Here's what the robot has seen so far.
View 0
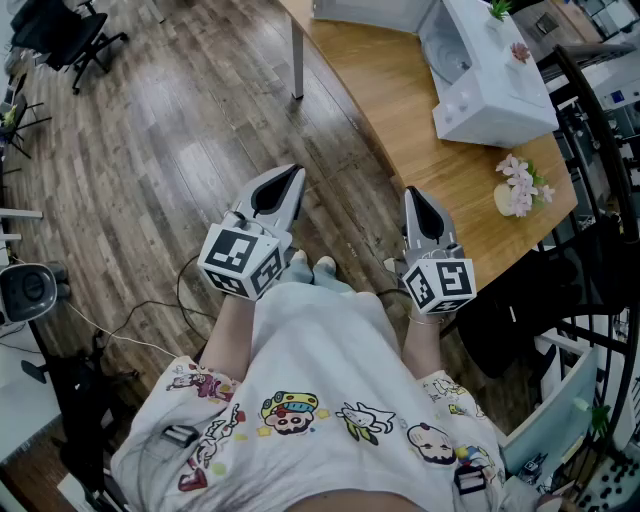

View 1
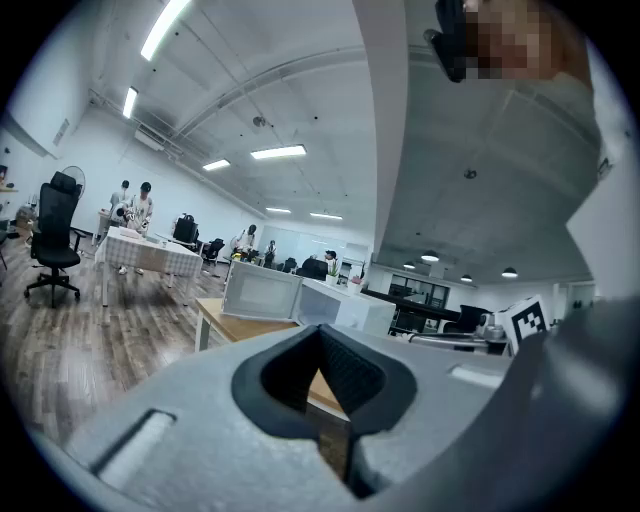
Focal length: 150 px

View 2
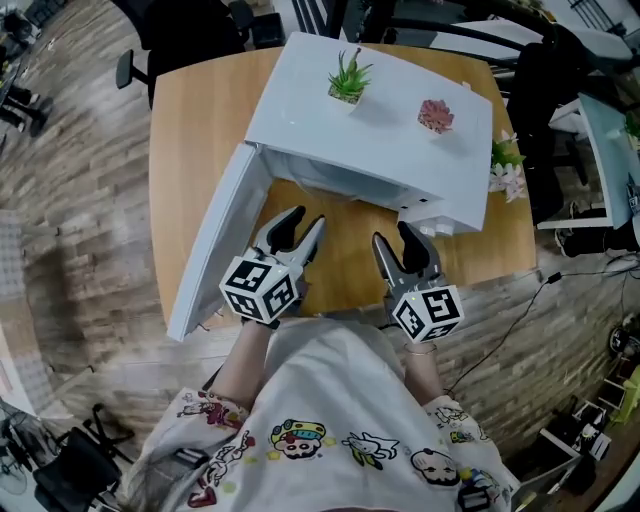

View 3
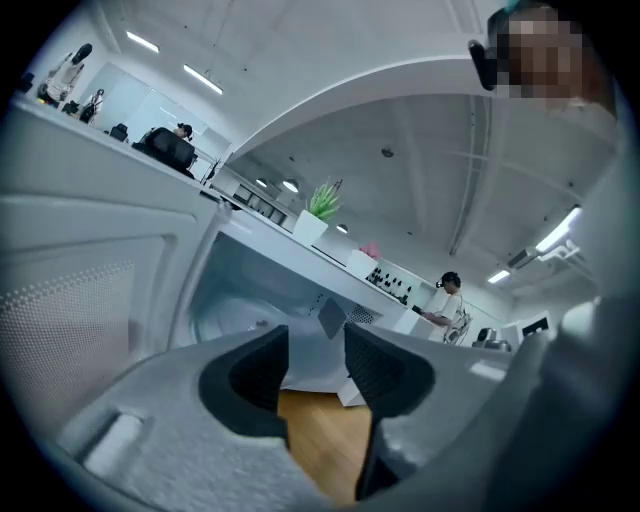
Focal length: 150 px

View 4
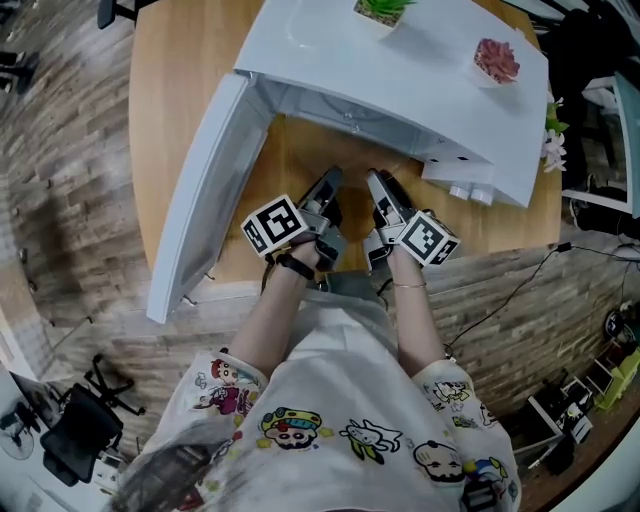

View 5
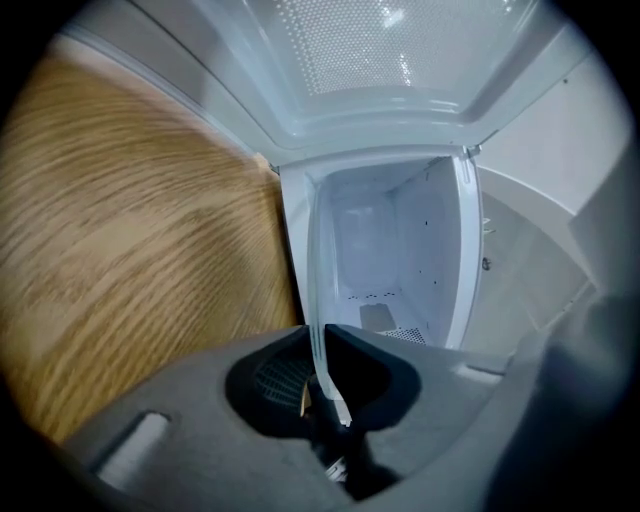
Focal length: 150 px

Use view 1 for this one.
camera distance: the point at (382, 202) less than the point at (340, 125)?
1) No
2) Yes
2
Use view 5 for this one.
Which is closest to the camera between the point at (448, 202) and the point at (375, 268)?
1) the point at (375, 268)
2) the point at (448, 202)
2
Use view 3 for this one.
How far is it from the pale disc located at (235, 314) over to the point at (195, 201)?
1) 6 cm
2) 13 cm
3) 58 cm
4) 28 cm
4
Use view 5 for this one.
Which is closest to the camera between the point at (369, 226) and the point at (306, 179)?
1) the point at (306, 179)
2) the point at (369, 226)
1
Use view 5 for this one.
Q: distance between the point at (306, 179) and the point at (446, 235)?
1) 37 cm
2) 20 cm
2
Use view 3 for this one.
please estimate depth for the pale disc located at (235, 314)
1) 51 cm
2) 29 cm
2
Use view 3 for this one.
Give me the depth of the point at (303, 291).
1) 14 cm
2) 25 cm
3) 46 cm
3
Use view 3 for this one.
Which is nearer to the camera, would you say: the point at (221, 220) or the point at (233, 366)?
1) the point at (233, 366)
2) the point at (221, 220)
1
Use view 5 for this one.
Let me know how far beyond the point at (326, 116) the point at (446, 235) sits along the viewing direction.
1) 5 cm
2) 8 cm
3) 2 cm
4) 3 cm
2
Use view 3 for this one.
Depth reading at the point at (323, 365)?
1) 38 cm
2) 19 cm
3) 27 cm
3
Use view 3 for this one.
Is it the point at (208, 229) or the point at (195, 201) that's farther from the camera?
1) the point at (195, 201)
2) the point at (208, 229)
2
